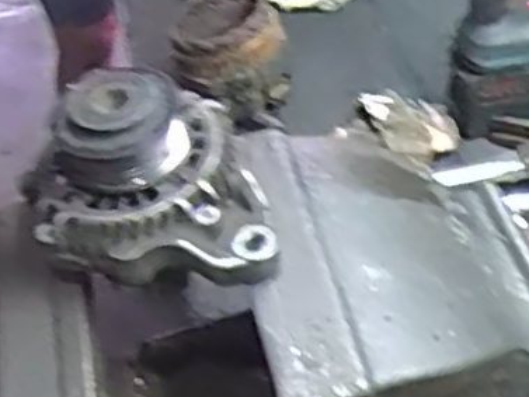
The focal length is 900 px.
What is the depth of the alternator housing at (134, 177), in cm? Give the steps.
Opposite edges: (21, 193), (262, 193)
True size ≈ 12.8 cm
Apparent size = 262 − 21 = 241 px
Distance from the camera = focal length × true size ÷ apparent size = 900 × 12.8 ÷ 241 = 47.8 cm
